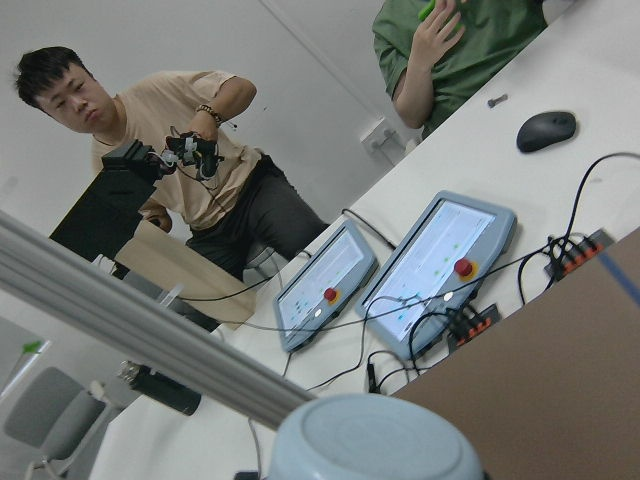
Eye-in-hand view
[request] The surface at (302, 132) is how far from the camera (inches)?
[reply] From the viewpoint of this photo, the surface at (302, 132) is 94.1 inches away.
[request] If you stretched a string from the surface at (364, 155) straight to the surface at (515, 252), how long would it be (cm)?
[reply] As the crow flies, the surface at (364, 155) to the surface at (515, 252) is 182.1 centimeters.
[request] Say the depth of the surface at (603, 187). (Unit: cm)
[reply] The surface at (603, 187) lies at roughly 68.2 centimeters from the camera.
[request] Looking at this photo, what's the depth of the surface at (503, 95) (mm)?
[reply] Looking through the camera, the surface at (503, 95) is about 1003 millimeters away.
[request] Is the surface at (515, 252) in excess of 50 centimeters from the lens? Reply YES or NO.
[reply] YES
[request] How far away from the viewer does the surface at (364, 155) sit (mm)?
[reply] In camera coordinates, the surface at (364, 155) has a depth of 2492 millimeters.
